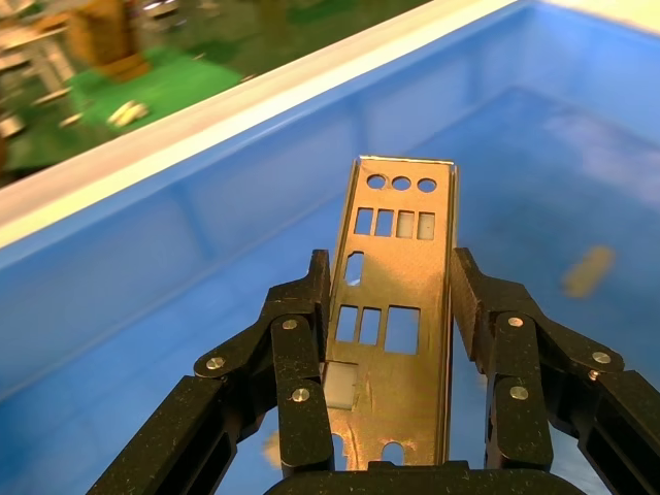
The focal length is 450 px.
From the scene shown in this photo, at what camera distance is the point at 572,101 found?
381 mm

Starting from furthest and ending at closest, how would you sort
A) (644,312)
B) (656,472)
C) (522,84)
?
(522,84) → (644,312) → (656,472)

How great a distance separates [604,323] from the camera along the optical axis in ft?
0.79

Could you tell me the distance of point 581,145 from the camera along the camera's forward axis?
0.35 meters

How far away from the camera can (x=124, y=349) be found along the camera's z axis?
284 millimetres

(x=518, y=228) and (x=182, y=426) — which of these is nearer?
(x=182, y=426)

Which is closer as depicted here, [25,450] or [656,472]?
[656,472]

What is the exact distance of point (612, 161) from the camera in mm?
331

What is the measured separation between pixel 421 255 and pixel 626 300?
0.528 feet

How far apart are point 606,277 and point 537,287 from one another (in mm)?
43

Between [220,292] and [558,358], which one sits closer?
[558,358]

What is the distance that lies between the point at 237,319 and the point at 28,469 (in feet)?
0.42

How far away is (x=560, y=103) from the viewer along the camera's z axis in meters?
0.39

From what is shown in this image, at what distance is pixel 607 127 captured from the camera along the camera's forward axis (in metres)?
0.36

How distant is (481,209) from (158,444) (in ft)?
0.92

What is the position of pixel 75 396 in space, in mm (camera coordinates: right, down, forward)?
(-145, 85, 264)

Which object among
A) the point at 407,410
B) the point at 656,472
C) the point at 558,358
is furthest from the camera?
the point at 407,410

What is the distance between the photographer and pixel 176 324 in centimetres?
29.3

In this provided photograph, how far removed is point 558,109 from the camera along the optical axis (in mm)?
385

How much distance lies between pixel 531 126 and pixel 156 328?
0.34 meters

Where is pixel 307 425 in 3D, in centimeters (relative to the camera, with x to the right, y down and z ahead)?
(-0.4, 3.5, 8.7)

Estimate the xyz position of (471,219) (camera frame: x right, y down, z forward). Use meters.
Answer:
(0.101, -0.020, 0.314)

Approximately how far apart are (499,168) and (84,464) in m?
0.33
